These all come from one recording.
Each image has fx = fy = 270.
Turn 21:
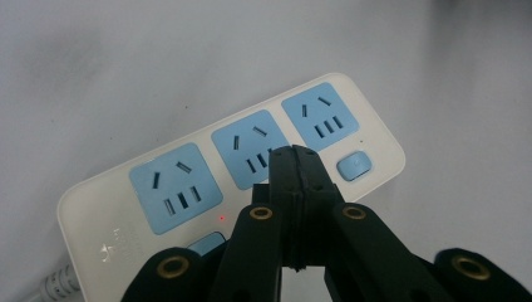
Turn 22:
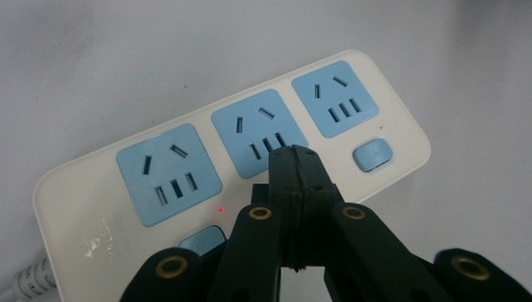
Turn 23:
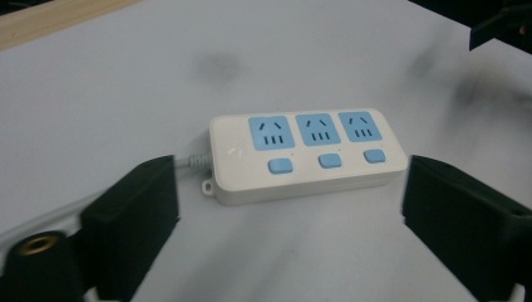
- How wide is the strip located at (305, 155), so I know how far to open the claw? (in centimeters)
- 7.3 centimetres
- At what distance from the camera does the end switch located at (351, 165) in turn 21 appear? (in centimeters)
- 14.2 centimetres
